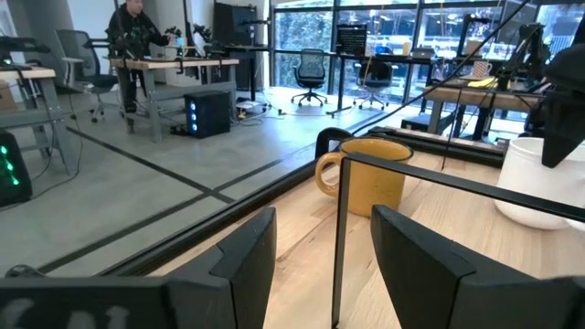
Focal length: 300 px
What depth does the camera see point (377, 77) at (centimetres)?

~360.0 cm

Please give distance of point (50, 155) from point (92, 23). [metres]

~2.244 m

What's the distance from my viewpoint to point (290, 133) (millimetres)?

~3321 mm

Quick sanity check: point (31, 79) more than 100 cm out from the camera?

yes

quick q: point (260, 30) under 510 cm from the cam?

yes

